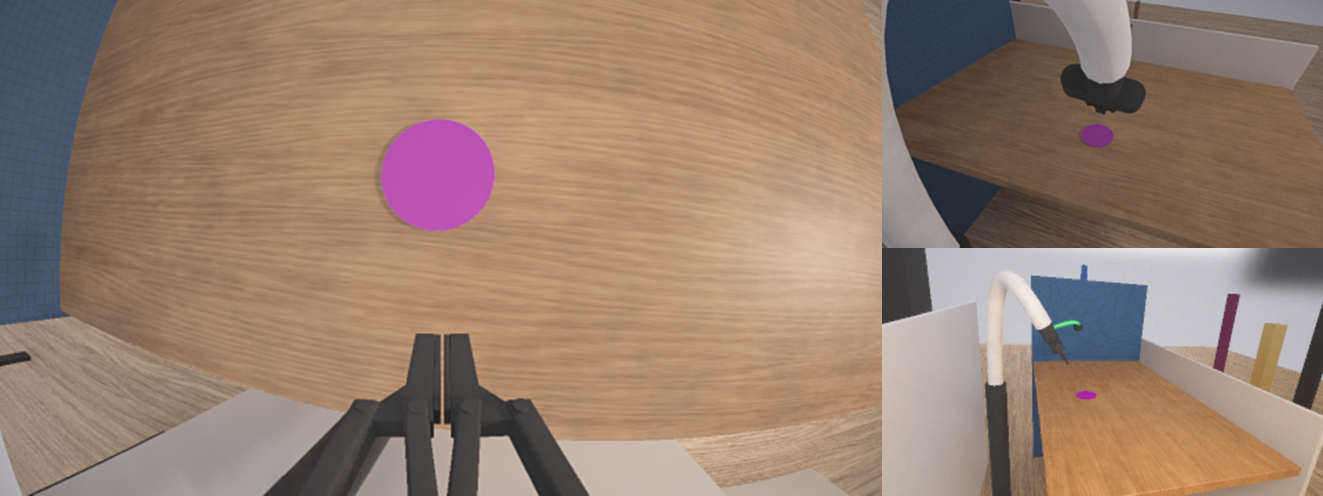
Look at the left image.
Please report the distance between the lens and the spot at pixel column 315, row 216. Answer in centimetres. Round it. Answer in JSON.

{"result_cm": 31}

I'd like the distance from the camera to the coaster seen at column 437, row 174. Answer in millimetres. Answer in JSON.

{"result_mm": 287}

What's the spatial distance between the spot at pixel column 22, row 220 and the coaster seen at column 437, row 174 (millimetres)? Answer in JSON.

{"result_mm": 587}

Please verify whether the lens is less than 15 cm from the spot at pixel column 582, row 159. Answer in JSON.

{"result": false}

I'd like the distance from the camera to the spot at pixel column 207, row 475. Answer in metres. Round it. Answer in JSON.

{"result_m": 0.52}

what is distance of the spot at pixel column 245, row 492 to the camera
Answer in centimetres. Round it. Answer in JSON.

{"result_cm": 50}

